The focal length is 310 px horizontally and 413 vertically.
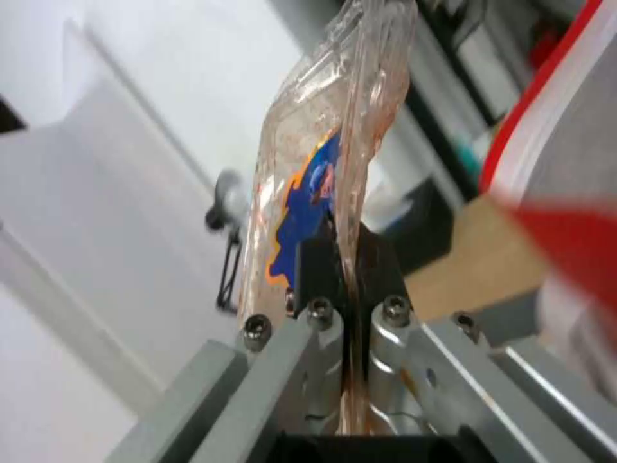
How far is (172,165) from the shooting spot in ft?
3.83

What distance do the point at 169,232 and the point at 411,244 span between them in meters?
0.97

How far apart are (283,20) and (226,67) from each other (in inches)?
8.85

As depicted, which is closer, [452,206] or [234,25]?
[452,206]

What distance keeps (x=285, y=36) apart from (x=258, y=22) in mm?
73

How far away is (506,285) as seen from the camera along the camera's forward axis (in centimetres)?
47.6

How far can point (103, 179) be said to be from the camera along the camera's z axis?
1.26 m

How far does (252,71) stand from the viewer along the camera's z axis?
85.6cm

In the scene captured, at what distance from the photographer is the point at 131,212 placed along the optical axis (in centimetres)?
126.2

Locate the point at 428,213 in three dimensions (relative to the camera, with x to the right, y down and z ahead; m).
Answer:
(0.256, -0.029, 0.683)

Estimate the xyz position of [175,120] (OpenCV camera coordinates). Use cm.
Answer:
(-46.5, -28.3, 107.0)

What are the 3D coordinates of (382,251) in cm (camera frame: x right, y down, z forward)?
(2.7, 0.6, 11.7)

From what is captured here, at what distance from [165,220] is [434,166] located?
1026 mm

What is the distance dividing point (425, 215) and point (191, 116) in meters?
0.78

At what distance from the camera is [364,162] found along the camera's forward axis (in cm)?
12.1

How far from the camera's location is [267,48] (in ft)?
2.62

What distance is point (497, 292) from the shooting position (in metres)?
0.48

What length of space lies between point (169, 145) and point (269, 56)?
0.54 m

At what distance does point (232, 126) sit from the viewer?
98.9 centimetres
